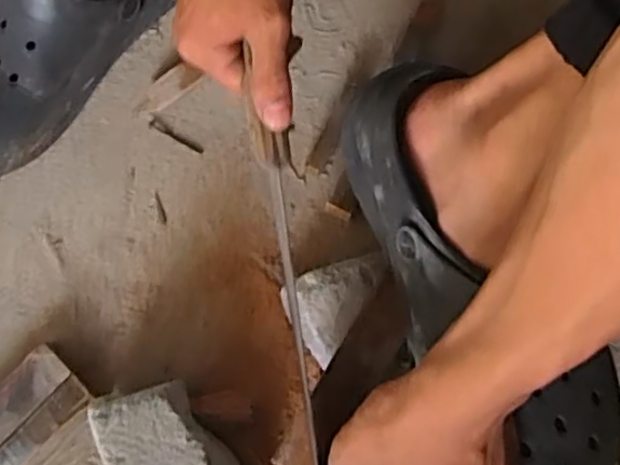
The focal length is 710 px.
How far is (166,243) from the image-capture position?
1.797 ft

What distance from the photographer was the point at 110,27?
50.7 centimetres

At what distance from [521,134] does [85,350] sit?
35.7 centimetres

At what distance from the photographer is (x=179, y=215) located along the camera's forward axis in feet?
1.81

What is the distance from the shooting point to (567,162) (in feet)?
0.79

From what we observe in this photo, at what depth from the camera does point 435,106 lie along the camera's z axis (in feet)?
1.32

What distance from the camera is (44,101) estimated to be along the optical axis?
0.50 metres

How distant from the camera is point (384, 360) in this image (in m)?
0.45

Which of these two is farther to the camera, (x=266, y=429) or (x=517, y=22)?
(x=517, y=22)

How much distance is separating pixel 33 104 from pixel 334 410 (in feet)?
0.98

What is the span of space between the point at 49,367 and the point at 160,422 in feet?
0.34

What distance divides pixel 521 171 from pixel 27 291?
0.38 metres

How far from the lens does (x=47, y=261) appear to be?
538 millimetres

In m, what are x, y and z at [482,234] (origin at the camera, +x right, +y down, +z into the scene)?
(0.086, -0.001, 0.371)

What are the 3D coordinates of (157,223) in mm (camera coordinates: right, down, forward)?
(-121, -9, 549)

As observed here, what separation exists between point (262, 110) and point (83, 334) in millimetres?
242

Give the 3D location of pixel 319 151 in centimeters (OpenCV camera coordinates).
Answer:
(0.6, -6.7, 56.1)

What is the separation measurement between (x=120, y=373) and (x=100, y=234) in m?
0.11

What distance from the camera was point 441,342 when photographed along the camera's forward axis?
330 mm
